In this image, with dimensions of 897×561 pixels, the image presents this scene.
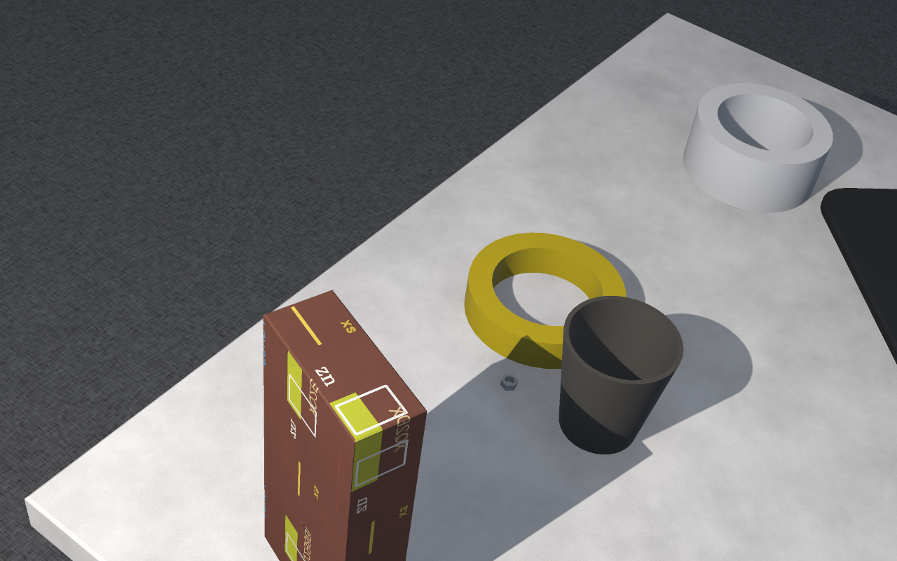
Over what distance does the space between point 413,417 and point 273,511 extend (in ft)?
0.522

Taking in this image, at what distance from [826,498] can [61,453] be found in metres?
1.271

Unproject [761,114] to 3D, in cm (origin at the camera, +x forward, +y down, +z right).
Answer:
(95.1, -13.6, 25.7)

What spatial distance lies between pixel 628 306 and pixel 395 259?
7.52 inches

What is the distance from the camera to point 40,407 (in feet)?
5.727

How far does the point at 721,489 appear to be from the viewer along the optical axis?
705 mm

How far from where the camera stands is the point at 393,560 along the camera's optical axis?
1.855ft

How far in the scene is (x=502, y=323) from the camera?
753 millimetres

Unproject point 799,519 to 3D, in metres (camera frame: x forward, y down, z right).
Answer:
(0.694, 0.144, 0.211)

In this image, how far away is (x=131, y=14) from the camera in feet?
8.360

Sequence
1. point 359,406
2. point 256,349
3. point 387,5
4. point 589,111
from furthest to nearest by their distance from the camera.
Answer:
point 387,5, point 589,111, point 256,349, point 359,406

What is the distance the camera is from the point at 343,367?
506 mm

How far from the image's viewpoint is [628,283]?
83.0 centimetres

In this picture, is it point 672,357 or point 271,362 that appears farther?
point 672,357

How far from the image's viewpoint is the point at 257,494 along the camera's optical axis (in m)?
0.666

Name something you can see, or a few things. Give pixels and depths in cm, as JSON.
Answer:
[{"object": "cup", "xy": [619, 353], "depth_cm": 72.5}, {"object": "box", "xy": [336, 438], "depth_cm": 49.5}]

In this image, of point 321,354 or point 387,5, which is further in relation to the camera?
point 387,5

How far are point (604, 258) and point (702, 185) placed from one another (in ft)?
0.502
